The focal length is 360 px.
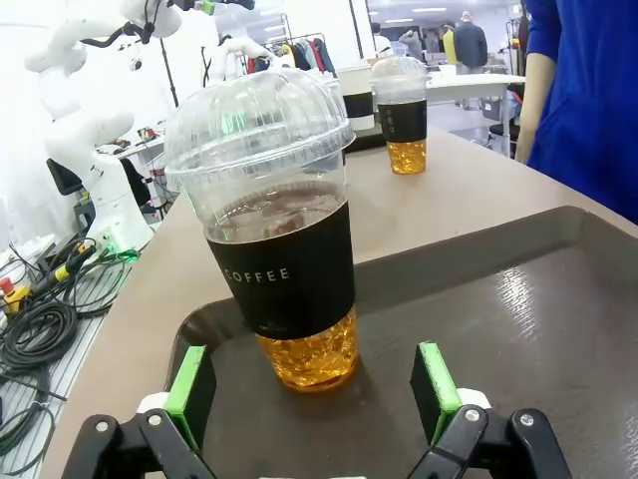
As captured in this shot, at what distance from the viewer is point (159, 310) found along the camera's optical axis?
33.8 cm

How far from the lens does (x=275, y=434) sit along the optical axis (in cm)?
19.1

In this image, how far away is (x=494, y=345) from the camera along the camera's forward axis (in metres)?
0.216

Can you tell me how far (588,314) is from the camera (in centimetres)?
21.2

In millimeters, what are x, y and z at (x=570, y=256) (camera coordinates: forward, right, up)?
(276, 229, -8)

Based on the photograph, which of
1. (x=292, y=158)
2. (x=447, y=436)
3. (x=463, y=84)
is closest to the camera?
(x=447, y=436)

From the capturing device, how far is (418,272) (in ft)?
0.940

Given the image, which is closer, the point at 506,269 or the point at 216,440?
the point at 216,440

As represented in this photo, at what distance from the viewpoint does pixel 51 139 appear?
0.634 m

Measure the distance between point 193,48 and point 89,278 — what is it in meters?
2.425

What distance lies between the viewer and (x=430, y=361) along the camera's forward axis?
11.6cm

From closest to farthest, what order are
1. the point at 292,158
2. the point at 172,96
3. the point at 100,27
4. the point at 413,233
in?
1. the point at 292,158
2. the point at 413,233
3. the point at 100,27
4. the point at 172,96

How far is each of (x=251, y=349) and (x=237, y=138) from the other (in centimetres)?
17.6

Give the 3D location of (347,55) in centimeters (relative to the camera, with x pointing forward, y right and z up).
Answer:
(456.2, 38.4, 268.8)

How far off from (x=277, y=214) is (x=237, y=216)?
17 mm

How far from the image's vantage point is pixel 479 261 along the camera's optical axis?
0.290 meters

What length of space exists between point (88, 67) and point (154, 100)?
0.692 meters

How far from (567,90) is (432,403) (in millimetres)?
558

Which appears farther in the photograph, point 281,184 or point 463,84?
point 463,84

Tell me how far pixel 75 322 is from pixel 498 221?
2.397 feet

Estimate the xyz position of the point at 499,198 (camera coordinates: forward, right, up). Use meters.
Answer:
(0.411, 0.224, 0.062)

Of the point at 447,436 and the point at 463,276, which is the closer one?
the point at 447,436

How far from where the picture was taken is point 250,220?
0.482 ft
